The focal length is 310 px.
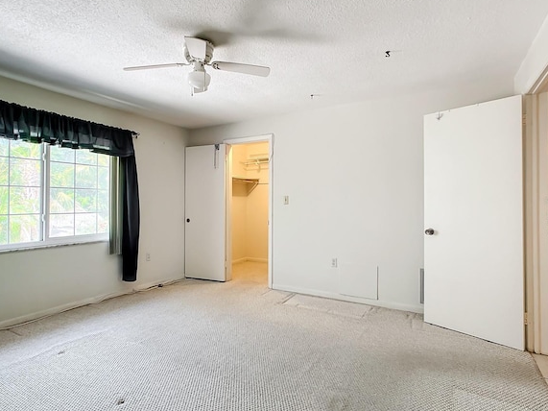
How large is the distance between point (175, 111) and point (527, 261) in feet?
13.0

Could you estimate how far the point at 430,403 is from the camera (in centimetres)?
178

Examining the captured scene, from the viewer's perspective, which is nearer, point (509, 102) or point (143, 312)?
point (509, 102)

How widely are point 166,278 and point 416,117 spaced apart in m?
3.84

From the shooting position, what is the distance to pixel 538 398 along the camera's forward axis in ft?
6.00

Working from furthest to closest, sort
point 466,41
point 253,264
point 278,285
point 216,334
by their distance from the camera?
point 253,264
point 278,285
point 216,334
point 466,41

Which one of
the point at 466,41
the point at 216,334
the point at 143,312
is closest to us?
the point at 466,41

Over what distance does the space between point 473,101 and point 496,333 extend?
2105mm

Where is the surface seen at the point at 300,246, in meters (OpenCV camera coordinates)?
(0.35, 0.52, 4.02)

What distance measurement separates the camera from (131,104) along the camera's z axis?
363 centimetres

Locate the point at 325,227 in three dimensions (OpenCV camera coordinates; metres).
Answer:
(0.64, 0.26, 3.84)

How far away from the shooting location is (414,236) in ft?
10.9

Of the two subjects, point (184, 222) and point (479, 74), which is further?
point (184, 222)

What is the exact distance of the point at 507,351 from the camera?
2.42 m

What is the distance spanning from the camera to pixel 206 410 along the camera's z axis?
67.6 inches

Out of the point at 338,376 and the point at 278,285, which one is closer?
the point at 338,376

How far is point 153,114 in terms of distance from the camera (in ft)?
13.4

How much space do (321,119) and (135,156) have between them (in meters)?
2.44

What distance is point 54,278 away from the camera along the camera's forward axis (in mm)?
3230

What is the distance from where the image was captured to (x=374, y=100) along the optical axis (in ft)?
11.4

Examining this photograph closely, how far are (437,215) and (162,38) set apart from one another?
2.73 metres

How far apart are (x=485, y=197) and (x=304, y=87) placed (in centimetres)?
190

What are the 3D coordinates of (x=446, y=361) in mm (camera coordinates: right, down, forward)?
(1242, 1120, 2260)
